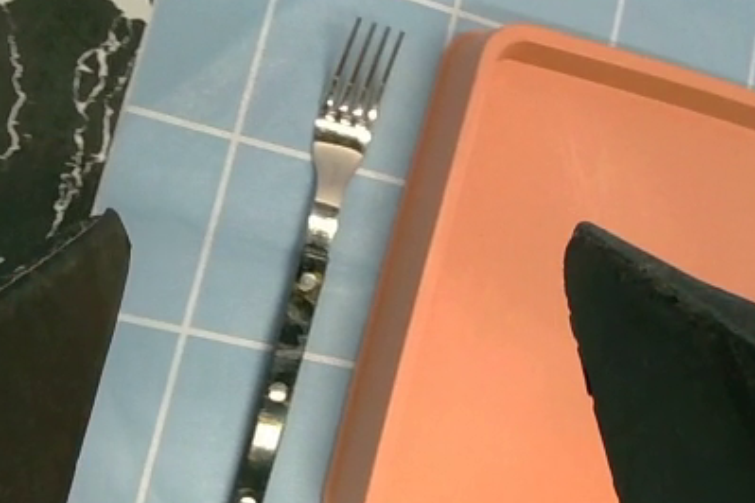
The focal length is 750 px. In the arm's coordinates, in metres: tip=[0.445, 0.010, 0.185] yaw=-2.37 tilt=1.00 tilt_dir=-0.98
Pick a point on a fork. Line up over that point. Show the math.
Fork: at (349, 110)
Going straight down, the gripper lands at: (240, 229)
Offset right in the picture ~ 0.045 m
Offset up in the picture ~ 0.052 m
Picture right, in the arm's axes = (cos(yaw), sin(yaw)) = (cos(-2.37), sin(-2.37)) = (-0.717, -0.697)
Picture up, in the arm's axes = (-sin(yaw), cos(yaw)) = (0.697, -0.717)
Move = offset right * picture right + offset up * picture up = 0.045 * (-0.717, -0.697) + 0.052 * (0.697, -0.717) = (0.004, -0.069) m
Goal = tip + move = (0.445, 0.010) + (0.004, -0.069) = (0.449, -0.059) m
Distance to move = sqrt(0.004**2 + (-0.069)**2) = 0.069 m
Lined up already (within 0.02 m)? 0.069 >= 0.02, so no
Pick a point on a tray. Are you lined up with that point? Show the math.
Tray: at (470, 479)
Going straight down, the gripper lands at: (240, 229)
Offset right in the picture ~ 0.096 m
Offset up in the picture ~ -0.103 m
Picture right, in the arm's axes = (cos(yaw), sin(yaw)) = (cos(-2.37), sin(-2.37)) = (-0.717, -0.697)
Picture up, in the arm's axes = (-sin(yaw), cos(yaw)) = (0.697, -0.717)
Move = offset right * picture right + offset up * picture up = 0.096 * (-0.717, -0.697) + (-0.103) * (0.697, -0.717) = (-0.141, 0.007) m
Goal = tip + move = (0.445, 0.010) + (-0.141, 0.007) = (0.304, 0.017) m
Distance to move = sqrt((-0.141)**2 + 0.007**2) = 0.141 m
Lined up (within 0.02 m)? 0.141 >= 0.02, so no
